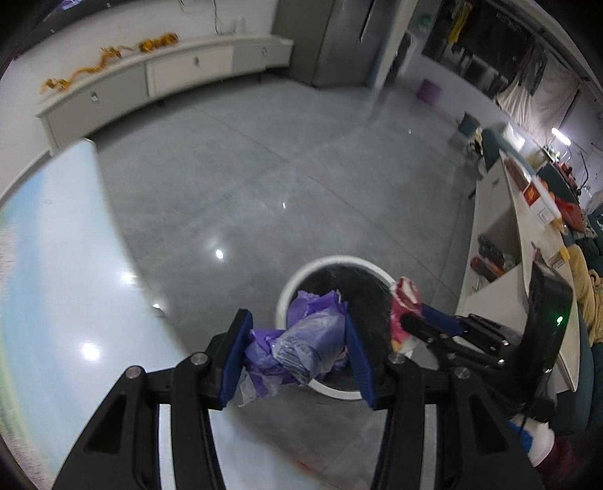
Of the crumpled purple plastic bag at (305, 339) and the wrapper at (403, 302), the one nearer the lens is the crumpled purple plastic bag.
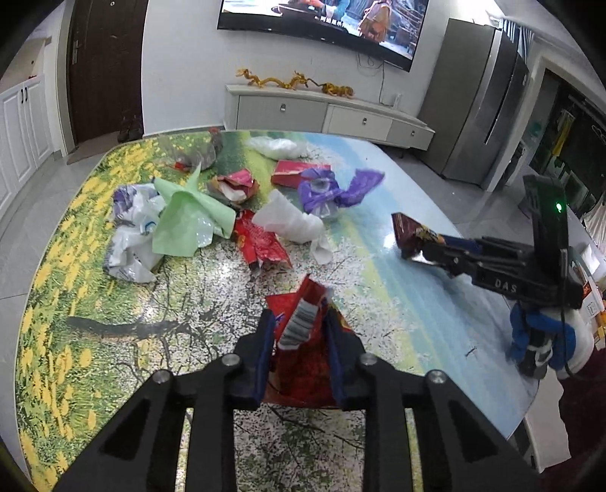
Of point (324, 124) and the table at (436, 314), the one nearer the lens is the table at (436, 314).
